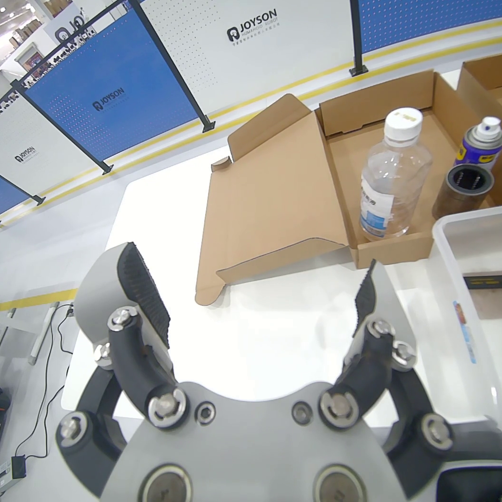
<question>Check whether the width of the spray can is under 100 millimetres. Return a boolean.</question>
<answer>true</answer>
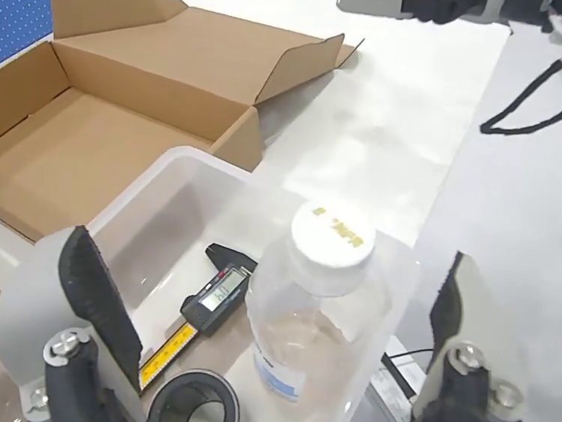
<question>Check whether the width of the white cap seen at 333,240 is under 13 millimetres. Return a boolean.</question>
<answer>false</answer>
